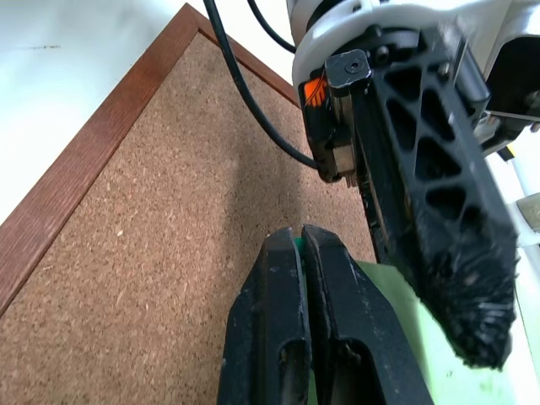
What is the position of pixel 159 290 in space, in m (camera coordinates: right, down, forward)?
(-0.046, 0.039, 0.146)

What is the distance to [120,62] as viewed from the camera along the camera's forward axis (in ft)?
0.625

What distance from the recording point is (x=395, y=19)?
102mm

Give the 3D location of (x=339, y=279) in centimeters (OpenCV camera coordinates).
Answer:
(1.5, 1.6, 6.9)

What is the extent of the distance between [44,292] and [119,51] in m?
0.142

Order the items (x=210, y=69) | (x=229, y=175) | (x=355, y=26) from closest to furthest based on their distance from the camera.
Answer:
(x=355, y=26)
(x=229, y=175)
(x=210, y=69)

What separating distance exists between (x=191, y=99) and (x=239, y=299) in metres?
0.165

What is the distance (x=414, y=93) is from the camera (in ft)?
0.314

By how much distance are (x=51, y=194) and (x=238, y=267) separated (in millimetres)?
91

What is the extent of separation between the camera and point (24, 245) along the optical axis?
0.122 m

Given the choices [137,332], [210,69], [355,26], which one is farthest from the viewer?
[210,69]

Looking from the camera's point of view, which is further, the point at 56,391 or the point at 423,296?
the point at 56,391

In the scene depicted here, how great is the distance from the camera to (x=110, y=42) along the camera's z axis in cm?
19.3

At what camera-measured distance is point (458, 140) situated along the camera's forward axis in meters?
0.083

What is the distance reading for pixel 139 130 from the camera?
0.571 ft

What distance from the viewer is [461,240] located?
0.076m

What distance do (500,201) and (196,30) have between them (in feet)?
0.740

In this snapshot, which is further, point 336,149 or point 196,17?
point 196,17

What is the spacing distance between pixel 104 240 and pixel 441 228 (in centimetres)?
12.6

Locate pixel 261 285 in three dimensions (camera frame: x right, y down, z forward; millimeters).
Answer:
(-1, 17, 69)

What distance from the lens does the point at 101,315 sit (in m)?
0.128

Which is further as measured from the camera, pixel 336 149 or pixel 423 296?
pixel 336 149

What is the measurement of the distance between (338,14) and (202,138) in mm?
111
